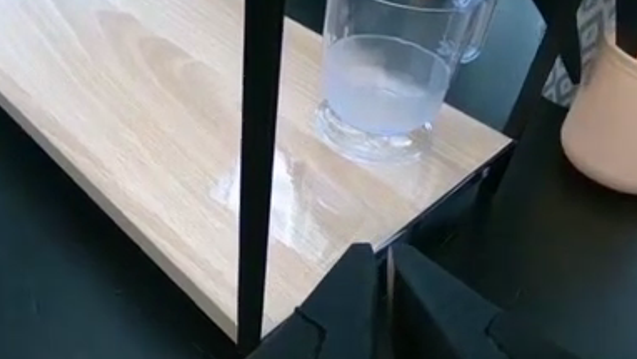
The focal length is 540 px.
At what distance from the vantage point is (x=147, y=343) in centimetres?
24.2

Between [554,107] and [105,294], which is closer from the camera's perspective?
[105,294]

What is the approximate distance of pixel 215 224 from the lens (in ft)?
0.795

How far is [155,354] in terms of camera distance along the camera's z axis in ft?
0.782

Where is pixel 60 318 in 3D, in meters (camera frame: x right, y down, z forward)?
(-0.117, 0.063, 0.248)

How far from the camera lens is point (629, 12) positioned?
30.9cm

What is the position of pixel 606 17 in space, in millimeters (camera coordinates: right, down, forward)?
(194, -109, 357)

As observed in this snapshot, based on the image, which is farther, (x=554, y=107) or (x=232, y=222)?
(x=554, y=107)

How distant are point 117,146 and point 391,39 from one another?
0.473ft

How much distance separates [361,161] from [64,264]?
0.520 ft

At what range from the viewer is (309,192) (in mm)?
266

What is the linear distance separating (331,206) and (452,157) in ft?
0.274

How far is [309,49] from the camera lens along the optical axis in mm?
366

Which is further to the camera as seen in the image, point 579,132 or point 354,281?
point 579,132

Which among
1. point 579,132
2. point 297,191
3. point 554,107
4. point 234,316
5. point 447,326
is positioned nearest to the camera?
point 447,326

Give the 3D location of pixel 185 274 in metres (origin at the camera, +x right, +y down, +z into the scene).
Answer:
(-0.053, 0.038, 0.219)

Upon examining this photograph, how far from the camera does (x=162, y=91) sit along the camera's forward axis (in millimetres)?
311

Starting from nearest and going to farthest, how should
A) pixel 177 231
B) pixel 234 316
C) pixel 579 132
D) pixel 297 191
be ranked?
1. pixel 234 316
2. pixel 177 231
3. pixel 297 191
4. pixel 579 132

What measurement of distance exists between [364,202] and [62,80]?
0.599ft

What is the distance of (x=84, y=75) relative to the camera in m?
0.310

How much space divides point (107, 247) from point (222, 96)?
0.348 ft

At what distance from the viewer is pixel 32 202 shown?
0.300 metres

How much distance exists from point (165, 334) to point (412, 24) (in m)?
0.175
